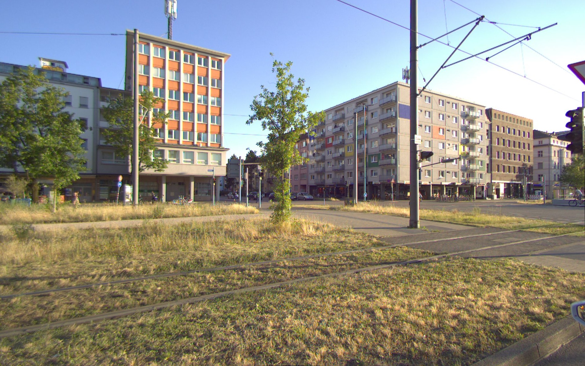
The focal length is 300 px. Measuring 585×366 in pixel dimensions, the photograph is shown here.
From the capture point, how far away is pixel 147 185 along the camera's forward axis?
161 feet

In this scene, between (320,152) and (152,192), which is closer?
(152,192)

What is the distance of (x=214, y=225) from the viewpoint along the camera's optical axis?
1167cm

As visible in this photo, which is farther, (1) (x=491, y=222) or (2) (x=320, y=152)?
(2) (x=320, y=152)

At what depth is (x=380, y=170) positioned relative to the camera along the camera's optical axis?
191 ft

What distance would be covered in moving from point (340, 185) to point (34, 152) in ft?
219

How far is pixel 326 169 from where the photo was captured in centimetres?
7348

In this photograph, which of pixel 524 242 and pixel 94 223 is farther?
pixel 94 223

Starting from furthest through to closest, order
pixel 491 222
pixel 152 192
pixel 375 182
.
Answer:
pixel 375 182 > pixel 152 192 > pixel 491 222

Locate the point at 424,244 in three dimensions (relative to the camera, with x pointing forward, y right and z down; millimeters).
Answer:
(8249, 3560, 1567)

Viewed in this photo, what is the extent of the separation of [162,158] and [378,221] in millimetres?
38187

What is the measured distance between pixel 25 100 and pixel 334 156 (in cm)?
5383

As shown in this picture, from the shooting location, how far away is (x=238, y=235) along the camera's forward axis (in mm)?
9122

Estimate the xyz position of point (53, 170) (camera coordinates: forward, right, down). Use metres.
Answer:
(14.69, -11.80, -0.69)

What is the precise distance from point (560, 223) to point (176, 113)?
44.8 meters

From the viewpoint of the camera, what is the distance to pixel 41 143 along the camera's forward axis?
14.8 metres

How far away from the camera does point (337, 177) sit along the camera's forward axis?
6809cm

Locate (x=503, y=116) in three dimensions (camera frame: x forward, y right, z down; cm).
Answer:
(7474, 5195, -1632)

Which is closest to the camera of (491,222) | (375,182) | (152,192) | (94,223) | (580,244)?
(580,244)

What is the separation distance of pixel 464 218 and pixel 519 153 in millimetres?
83485

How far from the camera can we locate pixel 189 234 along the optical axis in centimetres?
951

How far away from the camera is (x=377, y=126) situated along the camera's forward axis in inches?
2321

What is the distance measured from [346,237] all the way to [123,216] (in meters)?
11.7
